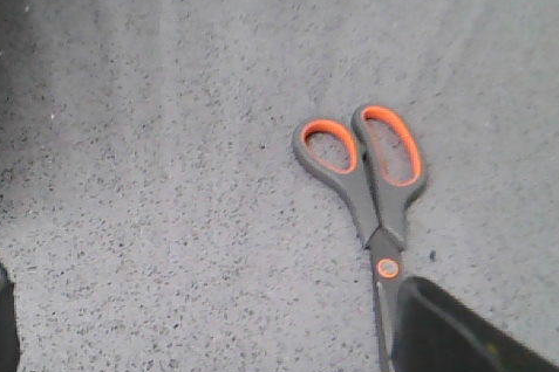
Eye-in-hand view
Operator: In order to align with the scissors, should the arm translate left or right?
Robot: right
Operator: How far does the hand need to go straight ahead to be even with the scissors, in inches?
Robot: around 7.9 inches
